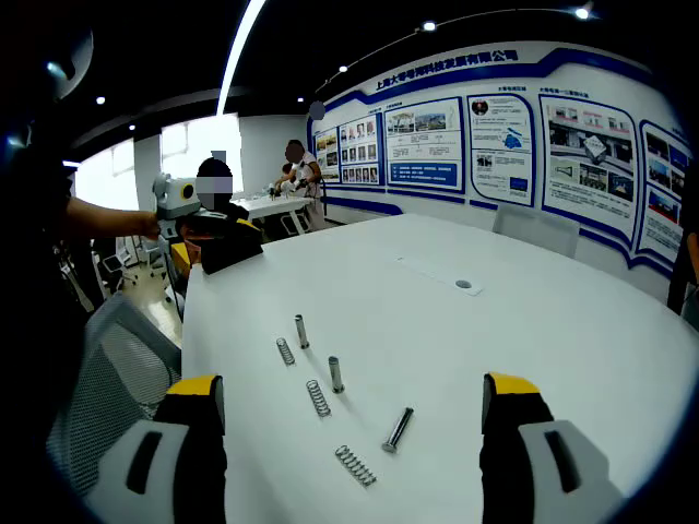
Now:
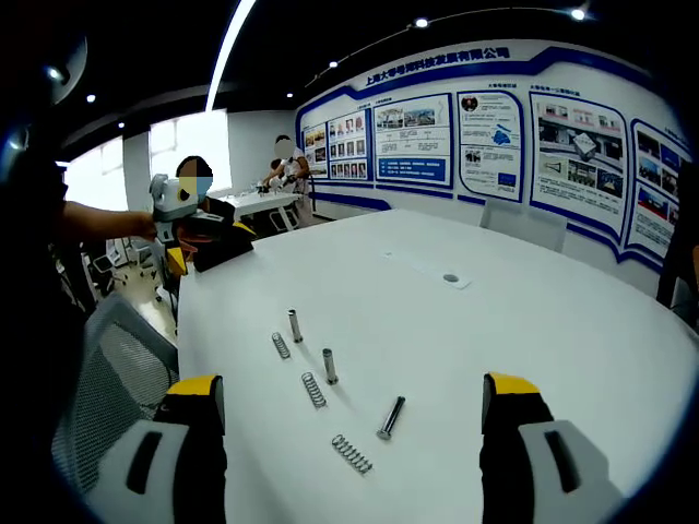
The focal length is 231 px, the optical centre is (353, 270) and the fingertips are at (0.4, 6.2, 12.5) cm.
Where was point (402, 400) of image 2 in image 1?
[410, 412]
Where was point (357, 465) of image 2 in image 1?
[361, 477]
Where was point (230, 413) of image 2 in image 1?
[232, 415]
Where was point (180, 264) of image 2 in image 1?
[185, 261]
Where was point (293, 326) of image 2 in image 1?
[299, 332]
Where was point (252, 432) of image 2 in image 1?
[255, 438]
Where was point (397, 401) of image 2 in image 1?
[404, 412]
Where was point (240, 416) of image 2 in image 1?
[244, 421]
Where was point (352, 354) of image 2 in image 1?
[359, 361]
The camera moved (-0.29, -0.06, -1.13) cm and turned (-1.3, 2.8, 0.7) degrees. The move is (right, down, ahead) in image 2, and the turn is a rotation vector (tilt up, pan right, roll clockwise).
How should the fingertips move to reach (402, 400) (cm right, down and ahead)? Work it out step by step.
Match in image 1: (410, 412)
Lens distortion: too large to triangulate
Depth by eye ≈ 24.2 cm
Right of the camera ≈ 5.9 cm
Down from the camera ≈ 15.7 cm
From the fingertips = (right, down, depth) - fingertips = (5.9, 15.7, 24.2) - (0.4, 6.2, 12.5) = (5.5, 9.5, 11.7) cm
Would the fingertips close on that exact spot? no
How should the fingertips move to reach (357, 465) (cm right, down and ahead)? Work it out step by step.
Match in image 1: (361, 477)
Lens distortion: too large to triangulate
Depth by eye ≈ 17.3 cm
Right of the camera ≈ 0.4 cm
Down from the camera ≈ 20.0 cm
From the fingertips = (right, down, depth) - fingertips = (0.4, 20.0, 17.3) - (0.4, 6.2, 12.5) = (0.0, 13.8, 4.8) cm
Would the fingertips close on that exact spot? no
